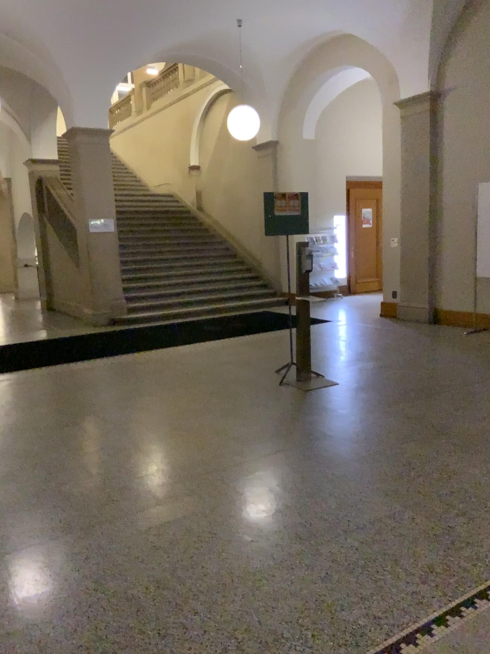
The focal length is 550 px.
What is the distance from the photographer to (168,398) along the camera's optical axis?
488cm

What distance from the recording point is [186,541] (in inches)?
99.5

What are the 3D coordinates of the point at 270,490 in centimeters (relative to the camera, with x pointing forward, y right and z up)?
(302, 15, -94)

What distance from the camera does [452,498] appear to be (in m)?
2.83

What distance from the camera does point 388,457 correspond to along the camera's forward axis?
3383mm

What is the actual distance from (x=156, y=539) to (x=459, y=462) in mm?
1829

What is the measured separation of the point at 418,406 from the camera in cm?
433

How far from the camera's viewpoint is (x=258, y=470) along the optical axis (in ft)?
10.8

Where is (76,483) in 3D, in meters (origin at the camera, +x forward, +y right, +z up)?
(3.22, -0.99, -0.96)

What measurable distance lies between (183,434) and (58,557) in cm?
157

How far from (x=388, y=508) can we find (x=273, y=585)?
0.84m

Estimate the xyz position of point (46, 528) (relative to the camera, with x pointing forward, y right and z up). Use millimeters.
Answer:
(2711, -982, -1036)

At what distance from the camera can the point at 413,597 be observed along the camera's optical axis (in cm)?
208

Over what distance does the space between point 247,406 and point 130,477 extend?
4.88ft

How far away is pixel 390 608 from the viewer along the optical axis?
203 centimetres

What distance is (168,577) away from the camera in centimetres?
227
